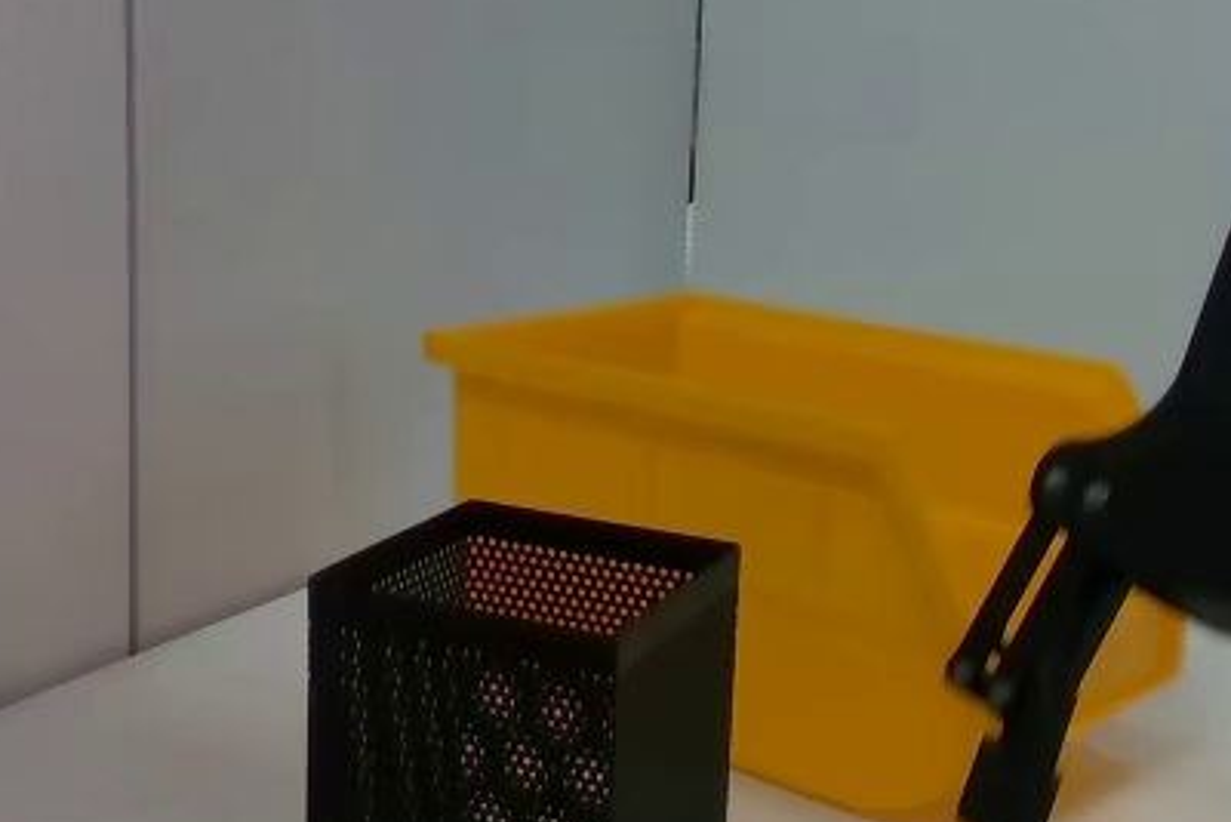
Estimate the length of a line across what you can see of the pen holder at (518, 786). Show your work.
True size ≈ 9.5 cm
Edge pixels: (309, 780), (728, 785)
Apparent size = √((728 - 309)² + (785 - 780)²) = 419 px
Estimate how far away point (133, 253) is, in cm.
62.1
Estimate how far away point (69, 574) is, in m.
0.617
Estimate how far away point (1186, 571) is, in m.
0.339
